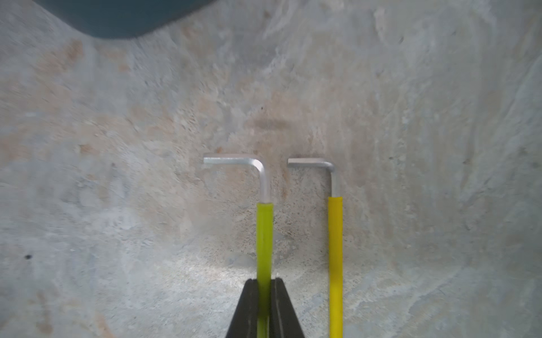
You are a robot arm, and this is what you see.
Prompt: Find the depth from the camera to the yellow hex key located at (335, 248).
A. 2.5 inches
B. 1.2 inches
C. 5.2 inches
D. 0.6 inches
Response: C

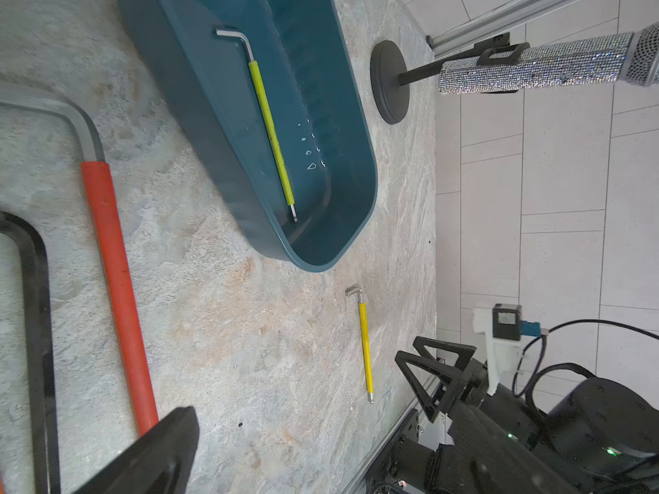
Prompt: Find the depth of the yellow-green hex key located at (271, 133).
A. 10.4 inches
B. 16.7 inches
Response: A

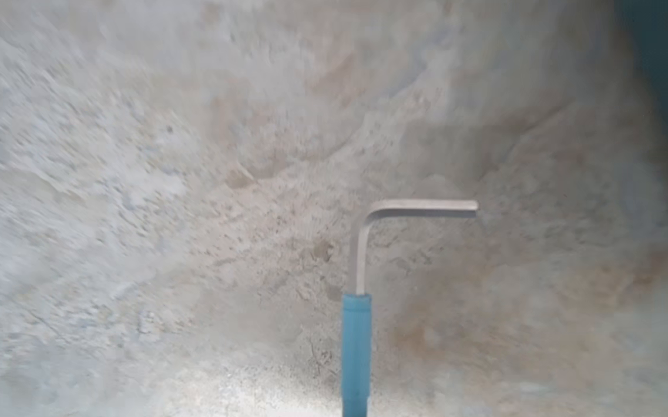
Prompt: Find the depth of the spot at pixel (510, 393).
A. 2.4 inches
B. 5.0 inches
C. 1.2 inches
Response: B

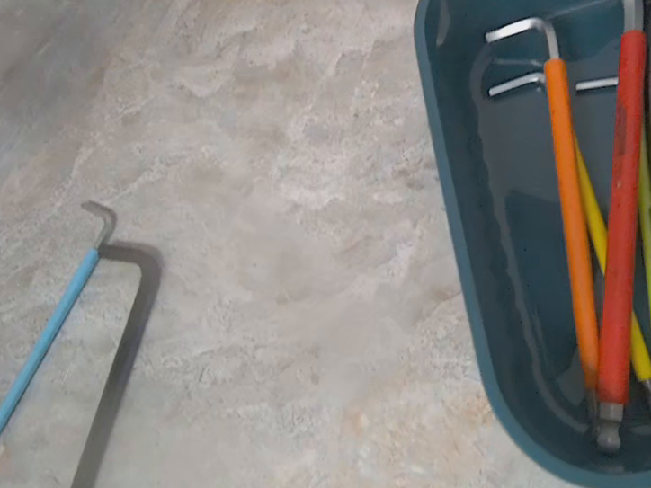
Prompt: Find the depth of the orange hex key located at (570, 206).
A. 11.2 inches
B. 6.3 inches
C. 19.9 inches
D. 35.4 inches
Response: A

